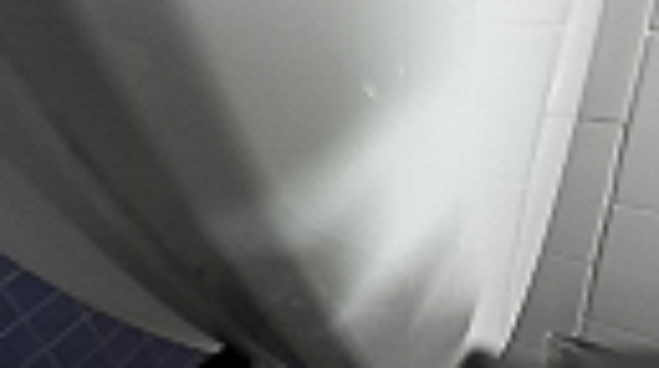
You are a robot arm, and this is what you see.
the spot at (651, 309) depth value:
455 mm
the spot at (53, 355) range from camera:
522 mm
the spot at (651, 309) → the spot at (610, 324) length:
47 mm
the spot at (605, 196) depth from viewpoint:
422 mm
